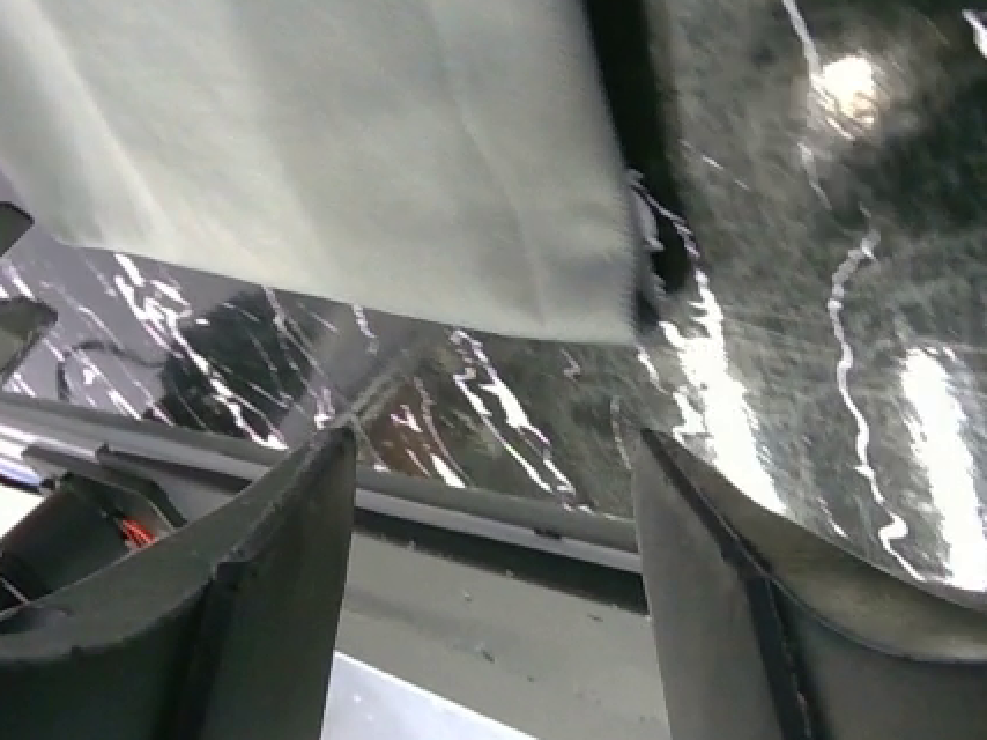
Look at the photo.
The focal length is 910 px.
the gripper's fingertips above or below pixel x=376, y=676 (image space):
above
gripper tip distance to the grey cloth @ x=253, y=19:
0.094 metres
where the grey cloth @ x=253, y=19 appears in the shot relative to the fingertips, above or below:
above
